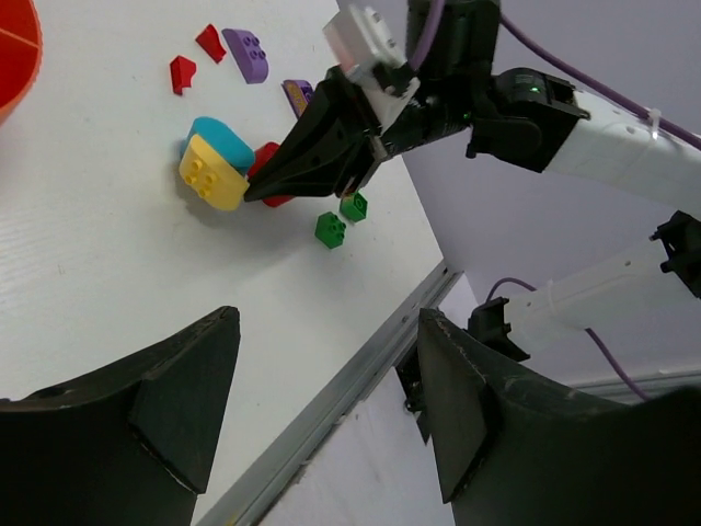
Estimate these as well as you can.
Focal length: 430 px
Which of these is closer to the viewer: the teal rounded lego at (225, 140) or pixel (477, 391)?
Answer: Pixel (477, 391).
Which of these is closer to the viewer: pixel (307, 456) or pixel (436, 210)?
Answer: Pixel (307, 456).
Which of these is closer to the viewer: pixel (144, 494) or pixel (100, 75)?
Answer: Pixel (144, 494).
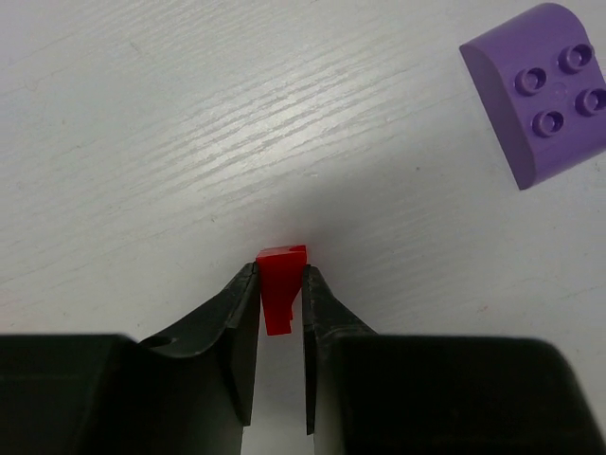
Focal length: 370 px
Which of these is closer to the viewer: pixel (191, 188) or the purple brick at (540, 90)?
Answer: The purple brick at (540, 90).
Which of these is closer to the viewer: pixel (299, 432) or the tiny red brick at (283, 262)?
Answer: The tiny red brick at (283, 262).
Which of these is closer to the viewer: pixel (342, 354) or pixel (149, 263)?
Answer: Pixel (342, 354).
